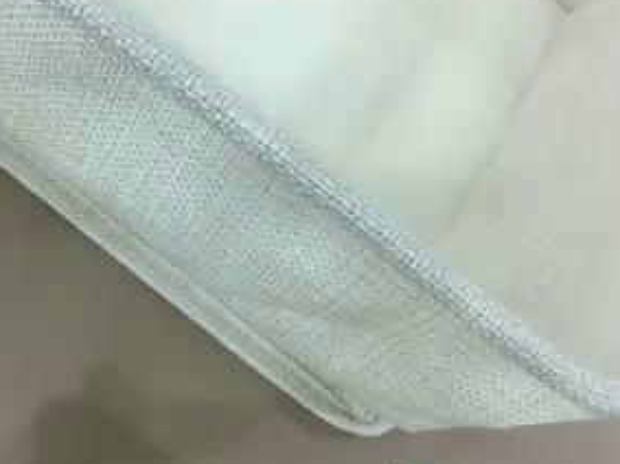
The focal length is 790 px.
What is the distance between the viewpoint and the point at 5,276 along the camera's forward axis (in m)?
0.228

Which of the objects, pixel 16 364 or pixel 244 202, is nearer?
pixel 244 202

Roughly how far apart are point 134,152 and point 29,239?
8.5 cm

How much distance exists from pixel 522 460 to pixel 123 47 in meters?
0.214

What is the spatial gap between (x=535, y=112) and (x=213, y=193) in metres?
0.167

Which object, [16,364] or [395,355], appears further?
[16,364]

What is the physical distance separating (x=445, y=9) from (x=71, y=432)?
0.205 meters

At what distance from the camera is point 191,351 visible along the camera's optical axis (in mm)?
243

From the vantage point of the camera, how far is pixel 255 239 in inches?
6.64

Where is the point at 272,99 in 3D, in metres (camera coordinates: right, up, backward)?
(-0.012, 0.045, -0.266)

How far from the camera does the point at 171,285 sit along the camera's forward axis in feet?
0.775

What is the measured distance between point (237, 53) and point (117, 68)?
130 mm

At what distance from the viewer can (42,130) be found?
18.3 centimetres

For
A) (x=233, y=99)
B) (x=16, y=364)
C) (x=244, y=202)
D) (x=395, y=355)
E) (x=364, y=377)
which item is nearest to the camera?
(x=233, y=99)

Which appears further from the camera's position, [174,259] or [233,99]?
[174,259]

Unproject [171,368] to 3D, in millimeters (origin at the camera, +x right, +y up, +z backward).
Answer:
(-42, -42, -240)

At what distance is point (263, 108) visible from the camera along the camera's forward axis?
0.265 metres

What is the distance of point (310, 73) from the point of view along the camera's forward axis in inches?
10.74

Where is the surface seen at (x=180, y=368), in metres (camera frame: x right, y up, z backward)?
(-0.039, -0.042, -0.241)

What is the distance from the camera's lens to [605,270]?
196 mm

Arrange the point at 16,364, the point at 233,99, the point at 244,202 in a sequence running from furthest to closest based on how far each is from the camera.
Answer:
the point at 16,364 → the point at 244,202 → the point at 233,99

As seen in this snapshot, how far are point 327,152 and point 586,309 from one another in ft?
0.362

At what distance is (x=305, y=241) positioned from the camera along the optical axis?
0.511 feet
